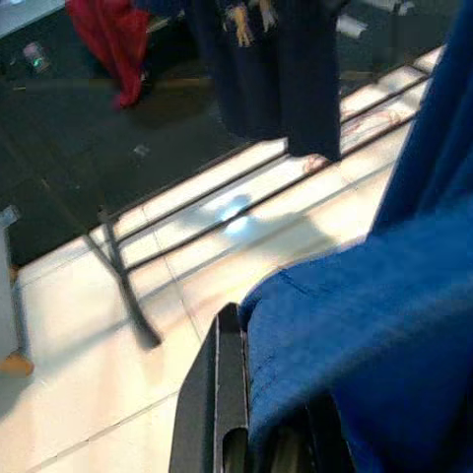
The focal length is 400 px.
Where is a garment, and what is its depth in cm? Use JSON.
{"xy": [277, 86], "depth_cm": 76.0}
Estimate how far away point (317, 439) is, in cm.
6.4
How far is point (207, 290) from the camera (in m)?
1.035
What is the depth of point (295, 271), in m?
0.082
